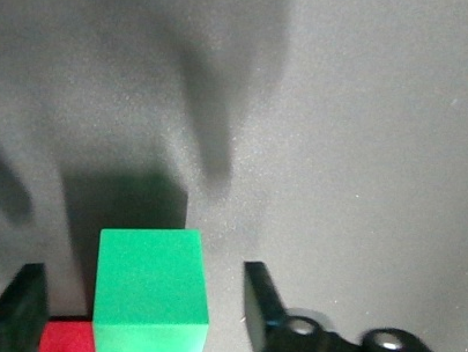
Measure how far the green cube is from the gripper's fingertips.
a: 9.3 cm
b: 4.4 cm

b

